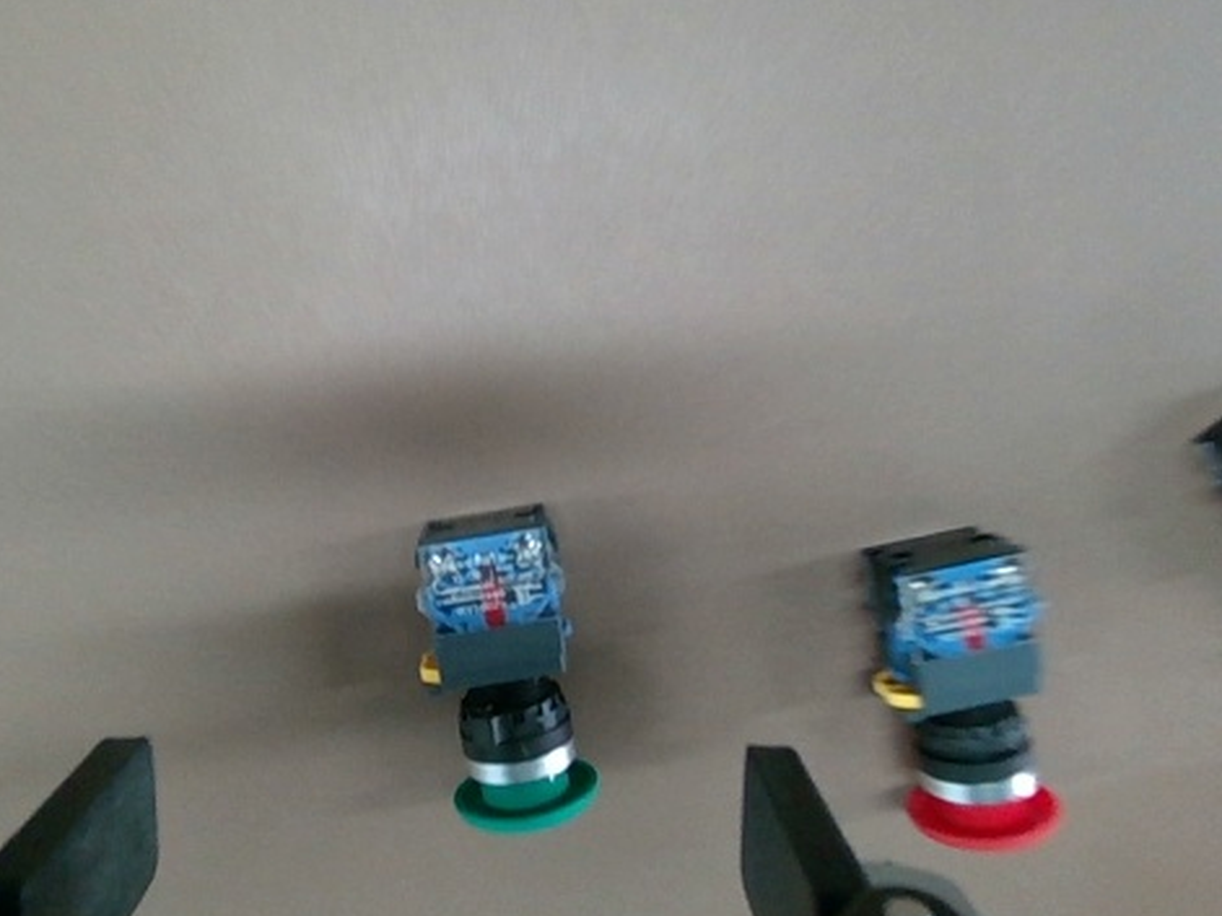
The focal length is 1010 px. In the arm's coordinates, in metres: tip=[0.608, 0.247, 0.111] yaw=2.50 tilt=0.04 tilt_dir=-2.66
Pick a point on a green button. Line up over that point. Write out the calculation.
Green button: at (520, 675)
Where the gripper would land: (473, 613)
Offset right in the picture: about 0.011 m
Offset up in the picture: about -0.017 m
Picture right, in the arm's axes = (cos(yaw), sin(yaw)) = (cos(2.50), sin(2.50)) = (-0.801, 0.598)
Picture up, in the arm's axes = (-sin(yaw), cos(yaw)) = (-0.598, -0.801)
Move = offset right * picture right + offset up * picture up = 0.011 * (-0.801, 0.598) + (-0.017) * (-0.598, -0.801) = (0.001, 0.020) m
New position = tip + move = (0.608, 0.247) + (0.001, 0.020) = (0.609, 0.267) m
Length of the move = sqrt(0.001^2 + 0.020^2) = 0.02002 m
Lined up before moving (within 0.02 m)? 0.02002 >= 0.02, so no
